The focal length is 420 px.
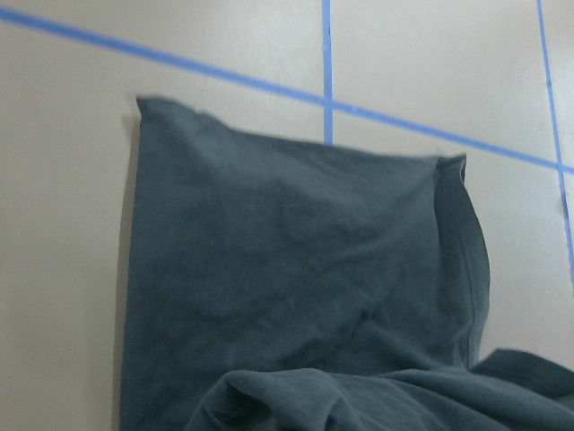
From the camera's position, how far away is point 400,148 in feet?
1.50

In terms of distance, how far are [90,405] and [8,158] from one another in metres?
0.18

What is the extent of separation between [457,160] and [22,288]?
0.45m

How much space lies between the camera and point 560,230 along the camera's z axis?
568 mm

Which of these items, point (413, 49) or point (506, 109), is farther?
point (506, 109)

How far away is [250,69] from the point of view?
1.278 feet

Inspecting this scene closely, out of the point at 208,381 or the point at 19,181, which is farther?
the point at 208,381

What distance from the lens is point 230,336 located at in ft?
1.09

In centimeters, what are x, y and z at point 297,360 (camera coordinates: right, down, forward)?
(0.8, 11.9, 34.9)

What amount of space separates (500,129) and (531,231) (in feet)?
0.45

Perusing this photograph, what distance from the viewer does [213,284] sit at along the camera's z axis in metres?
0.33

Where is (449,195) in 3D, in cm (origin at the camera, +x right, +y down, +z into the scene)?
(18.5, -2.6, 47.5)

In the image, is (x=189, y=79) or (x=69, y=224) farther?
(x=189, y=79)

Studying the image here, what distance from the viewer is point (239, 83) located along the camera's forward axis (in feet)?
1.25

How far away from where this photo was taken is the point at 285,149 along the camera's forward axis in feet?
1.25

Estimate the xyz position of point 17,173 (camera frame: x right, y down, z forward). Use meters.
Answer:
(-0.187, -0.031, 0.287)

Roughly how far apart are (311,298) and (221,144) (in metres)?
0.15

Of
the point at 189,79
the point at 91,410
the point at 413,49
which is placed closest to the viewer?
the point at 91,410

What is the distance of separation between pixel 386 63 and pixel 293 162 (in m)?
0.19

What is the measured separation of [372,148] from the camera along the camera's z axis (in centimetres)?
44.0

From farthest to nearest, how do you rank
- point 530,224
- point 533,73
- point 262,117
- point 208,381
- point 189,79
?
point 533,73 > point 530,224 > point 262,117 > point 189,79 > point 208,381

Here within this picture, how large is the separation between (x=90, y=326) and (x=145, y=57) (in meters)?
0.22

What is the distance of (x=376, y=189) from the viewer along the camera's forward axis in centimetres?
42.9
